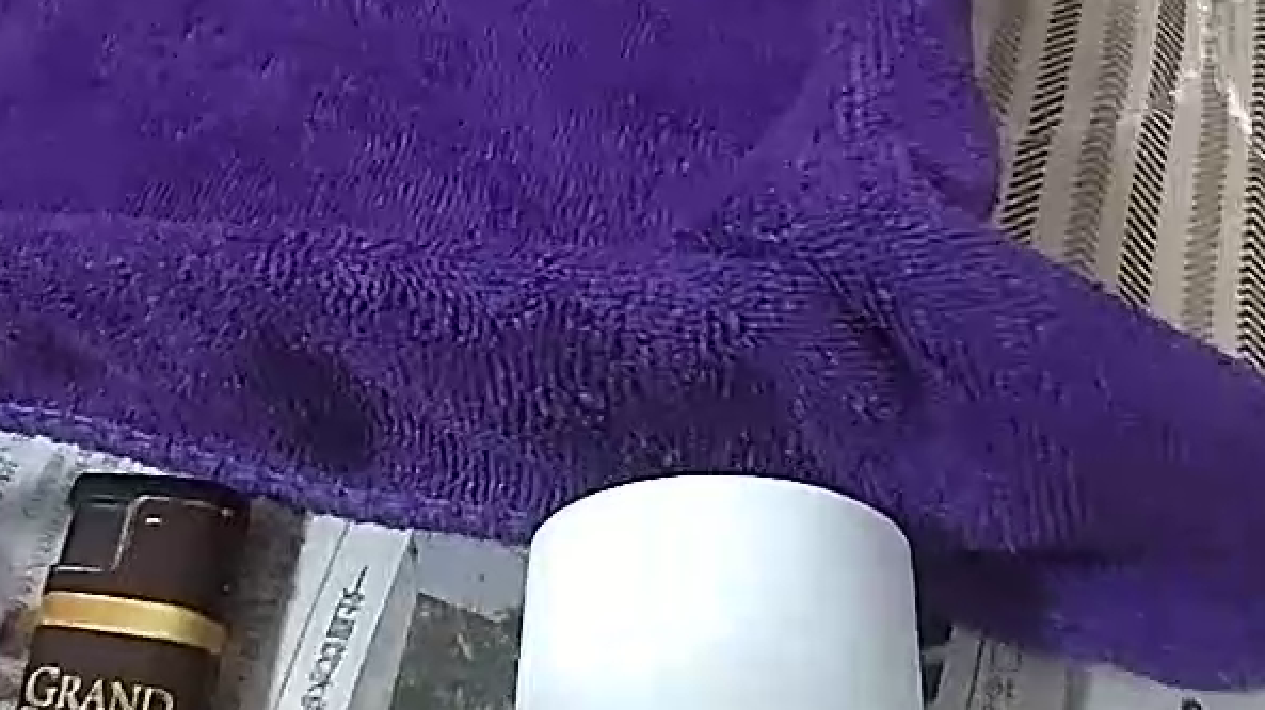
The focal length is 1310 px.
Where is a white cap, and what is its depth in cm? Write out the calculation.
Pixel: (707, 621)
Edge pixels: (520, 638), (917, 642)
Apparent span = sqrt((917 - 520)^2 + (642 - 638)^2) = 397 px
Real span ≈ 3.3 cm
Distance from the camera = focal length * real span / apparent span = 1310 * 3.3 / 397 = 10.9 cm
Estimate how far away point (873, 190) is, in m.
0.111
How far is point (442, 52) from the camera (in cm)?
17.0
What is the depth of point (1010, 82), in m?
0.174
